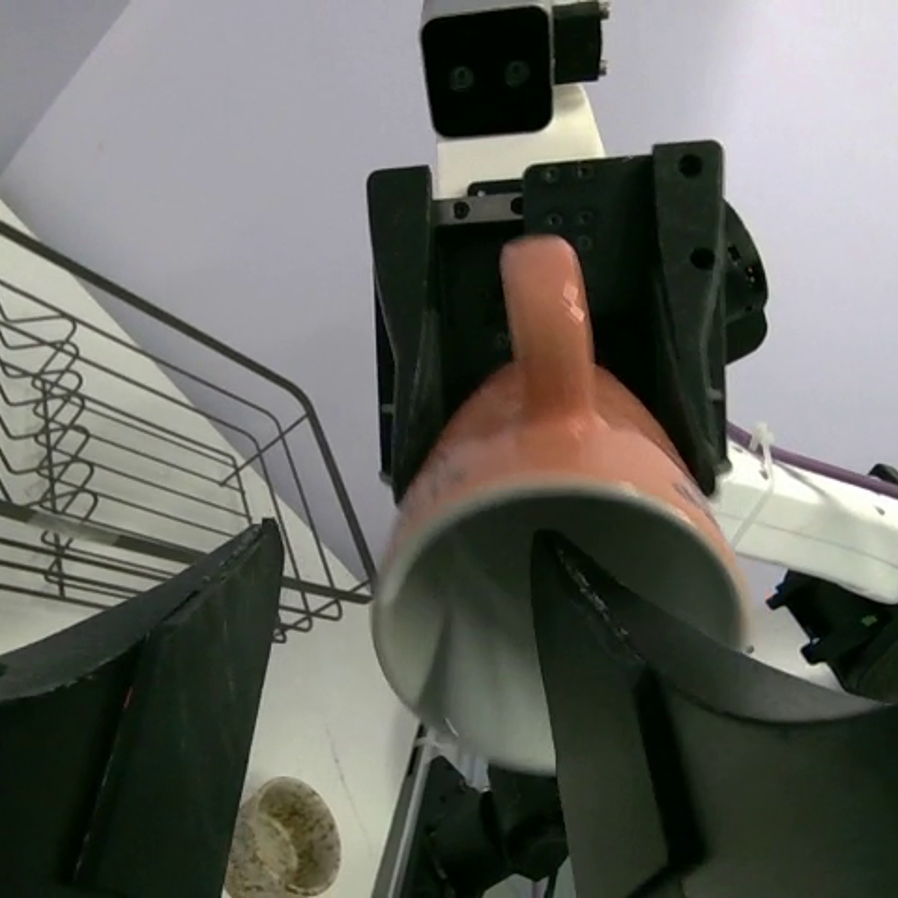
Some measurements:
<question>Would the small speckled bowl @ (283, 840) get closer to the centre if the camera's view shifted left?</question>
<answer>yes</answer>
<question>Suppose the photo fades out column by column, beginning on the left. Is the small speckled bowl @ (283, 840) gone before the middle of the picture?</question>
<answer>yes</answer>
